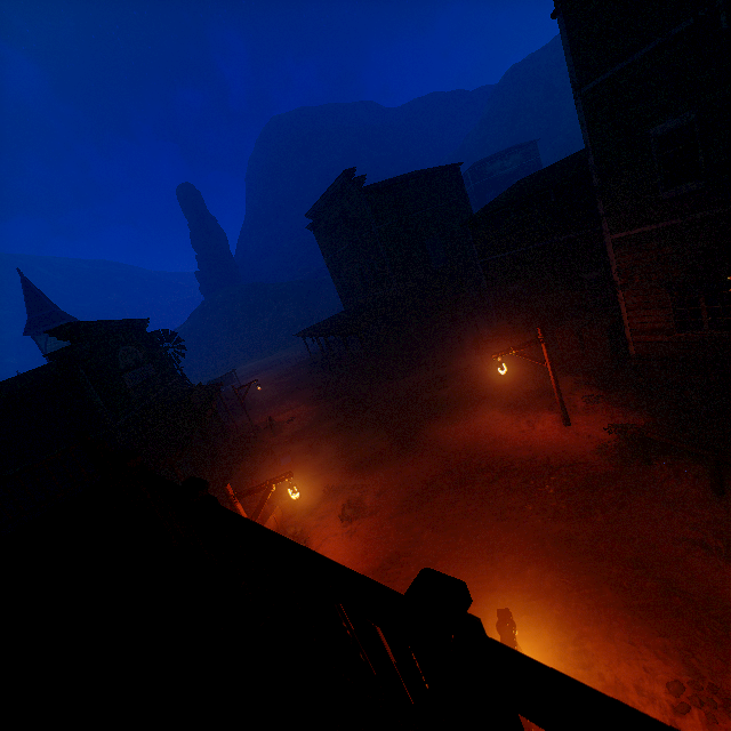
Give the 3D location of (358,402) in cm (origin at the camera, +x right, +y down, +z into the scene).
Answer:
(-44, 218, 2145)

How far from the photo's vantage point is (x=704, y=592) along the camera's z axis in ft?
19.7

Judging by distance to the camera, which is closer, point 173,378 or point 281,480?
point 281,480

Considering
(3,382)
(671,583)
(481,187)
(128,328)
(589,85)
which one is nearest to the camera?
(671,583)

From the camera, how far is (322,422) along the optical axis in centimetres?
2064

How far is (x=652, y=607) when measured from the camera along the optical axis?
6.10 m

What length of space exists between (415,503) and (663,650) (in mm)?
6209

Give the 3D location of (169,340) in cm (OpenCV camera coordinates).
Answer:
(-1429, -179, 2666)

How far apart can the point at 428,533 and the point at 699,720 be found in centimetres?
553

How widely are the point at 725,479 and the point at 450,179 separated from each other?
23.4 metres

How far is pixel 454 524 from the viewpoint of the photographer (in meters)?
9.53

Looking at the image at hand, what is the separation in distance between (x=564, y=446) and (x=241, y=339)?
211 feet

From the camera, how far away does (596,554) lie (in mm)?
7316

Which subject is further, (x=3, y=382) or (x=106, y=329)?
(x=106, y=329)

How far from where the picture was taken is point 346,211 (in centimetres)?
2534

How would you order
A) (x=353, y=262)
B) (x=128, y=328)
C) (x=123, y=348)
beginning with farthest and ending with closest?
(x=353, y=262) > (x=128, y=328) > (x=123, y=348)

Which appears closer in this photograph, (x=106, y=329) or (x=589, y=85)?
(x=589, y=85)

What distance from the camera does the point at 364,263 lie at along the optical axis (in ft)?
86.5

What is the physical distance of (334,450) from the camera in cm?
1652

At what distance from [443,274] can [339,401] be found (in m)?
10.9

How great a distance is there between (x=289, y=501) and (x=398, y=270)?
53.9 ft

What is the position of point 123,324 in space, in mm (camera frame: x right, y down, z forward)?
(-11566, -1941, 17500)

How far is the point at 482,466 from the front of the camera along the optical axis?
1135cm
